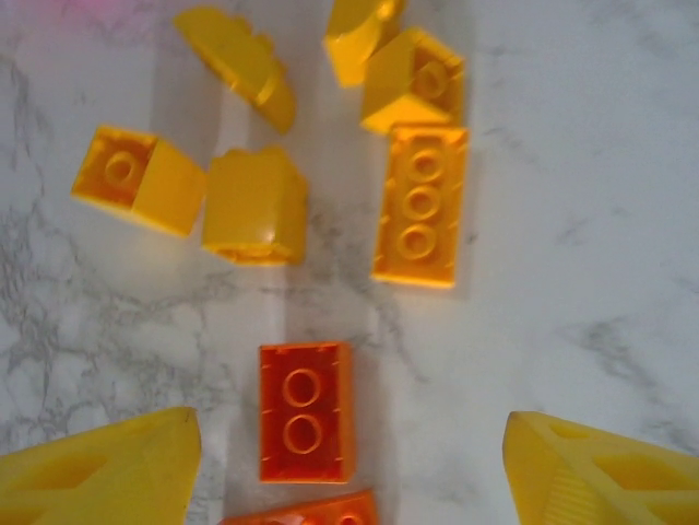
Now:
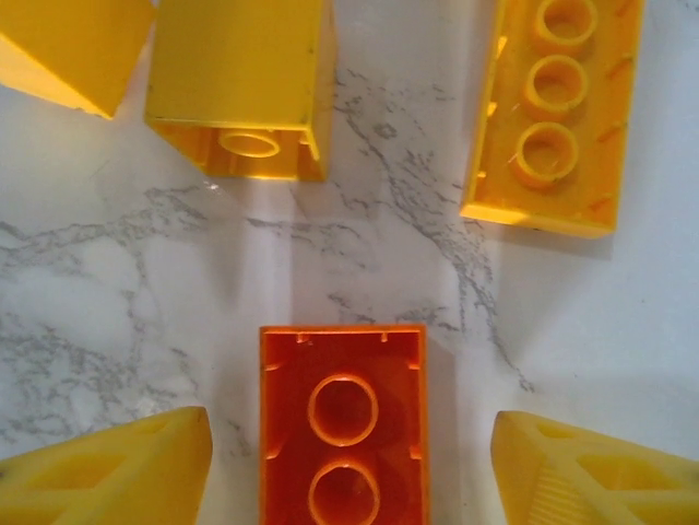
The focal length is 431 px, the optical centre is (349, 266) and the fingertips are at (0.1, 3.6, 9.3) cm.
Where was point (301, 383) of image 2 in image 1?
[282, 375]
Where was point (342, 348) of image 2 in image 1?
[301, 355]
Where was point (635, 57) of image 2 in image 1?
[462, 186]
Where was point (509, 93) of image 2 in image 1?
[396, 209]
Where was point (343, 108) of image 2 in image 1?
[311, 222]
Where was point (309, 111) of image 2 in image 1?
[277, 236]
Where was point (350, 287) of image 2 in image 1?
[317, 324]
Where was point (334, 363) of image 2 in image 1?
[297, 363]
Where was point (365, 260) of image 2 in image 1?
[326, 308]
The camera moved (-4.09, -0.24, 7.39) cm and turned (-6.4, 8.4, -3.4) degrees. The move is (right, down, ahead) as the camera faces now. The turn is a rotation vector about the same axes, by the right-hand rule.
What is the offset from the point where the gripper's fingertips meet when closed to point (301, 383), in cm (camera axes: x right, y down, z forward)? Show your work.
Match in image 1: (282, 375)
Lens distortion: small
With the camera's turn undone = (282, 375) rotated by (6.4, -8.4, 3.4) degrees = (212, 322)
Disparity in x = 212 - 301 = -89 px
Pixels from centre = 212 - 349 = -137 px
Depth = (focal length * move right - pixels from centre * move ahead) / disparity = (431 * (-4.09) - (-137) * 7.39) / (-89) = (-1762.79 - (-1012.43)) / (-89) = -750.36 / (-89) = 8.4 cm
Right of the camera = (x - centre x) * depth / focal length = (301 - 349) * 8.4 / 431 = -0.9 cm
Down from the camera = (y - centre y) * depth / focal length = (383 - 266) * 8.4 / 431 = 2.3 cm
Offset = (right, down, depth) - fingertips = (-0.9, 2.3, 8.4) - (0.1, 3.6, 9.3) = (-1.0, -1.3, -0.9) cm
Would the fingertips close on that exact spot? maybe
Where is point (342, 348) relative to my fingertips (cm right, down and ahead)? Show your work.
Match in image 1: (301, 355)
Lens distortion: small
With the camera's turn undone = (301, 355) rotated by (6.4, -8.4, 3.4) degrees = (233, 303)
Disparity in x = 233 - 342 = -109 px
Pixels from centre = 233 - 349 = -116 px
Depth = (focal length * move right - pixels from centre * move ahead) / disparity = (431 * (-4.09) - (-116) * 7.39) / (-109) = (-1762.79 - (-857.24)) / (-109) = -905.55 / (-109) = 8.3 cm
Right of the camera = (x - centre x) * depth / focal length = (342 - 349) * 8.3 / 431 = -0.1 cm
Down from the camera = (y - centre y) * depth / focal length = (348 - 266) * 8.3 / 431 = 1.6 cm
Offset = (right, down, depth) - fingertips = (-0.1, 1.6, 8.3) - (0.1, 3.6, 9.3) = (-0.2, -2.0, -1.0) cm
Would the fingertips close on that exact spot? no
